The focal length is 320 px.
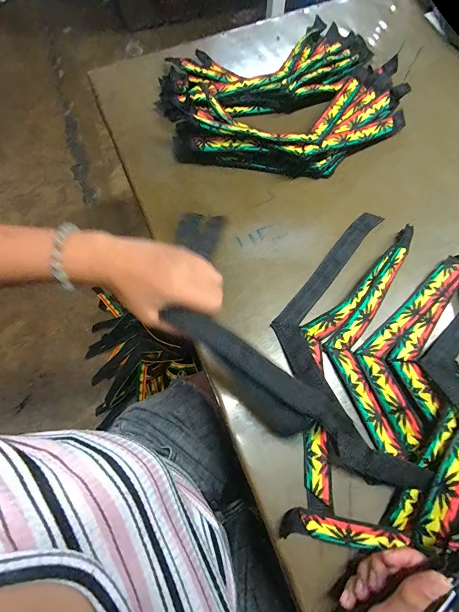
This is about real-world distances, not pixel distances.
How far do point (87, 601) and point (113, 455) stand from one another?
0.078m

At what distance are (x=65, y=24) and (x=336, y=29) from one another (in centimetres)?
210.1

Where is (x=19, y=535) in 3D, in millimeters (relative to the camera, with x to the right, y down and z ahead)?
(-100, 109, 152)

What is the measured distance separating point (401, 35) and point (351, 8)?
0.107 metres

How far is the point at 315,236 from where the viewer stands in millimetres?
428

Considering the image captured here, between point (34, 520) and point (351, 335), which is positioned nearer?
point (34, 520)

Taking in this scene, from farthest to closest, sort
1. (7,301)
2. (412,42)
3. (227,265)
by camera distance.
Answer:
(7,301), (412,42), (227,265)

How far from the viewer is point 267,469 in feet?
1.110

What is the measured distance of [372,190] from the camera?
454mm

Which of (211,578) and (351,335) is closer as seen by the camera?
(211,578)

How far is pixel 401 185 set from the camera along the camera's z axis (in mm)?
454

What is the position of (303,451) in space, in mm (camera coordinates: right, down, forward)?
(78, 153, 335)

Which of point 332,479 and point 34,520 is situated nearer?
point 34,520

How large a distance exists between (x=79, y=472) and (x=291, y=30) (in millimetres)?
738

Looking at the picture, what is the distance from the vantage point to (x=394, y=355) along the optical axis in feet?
1.171

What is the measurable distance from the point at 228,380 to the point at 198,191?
0.269m

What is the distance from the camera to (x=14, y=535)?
15.1cm

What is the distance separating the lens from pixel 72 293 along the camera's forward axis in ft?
3.818

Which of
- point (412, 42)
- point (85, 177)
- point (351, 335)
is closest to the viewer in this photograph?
point (351, 335)

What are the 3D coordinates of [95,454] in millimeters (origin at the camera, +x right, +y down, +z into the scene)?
(-89, 99, 212)

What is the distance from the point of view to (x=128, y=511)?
196 millimetres

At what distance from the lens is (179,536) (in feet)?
0.704

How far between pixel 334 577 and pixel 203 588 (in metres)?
0.167
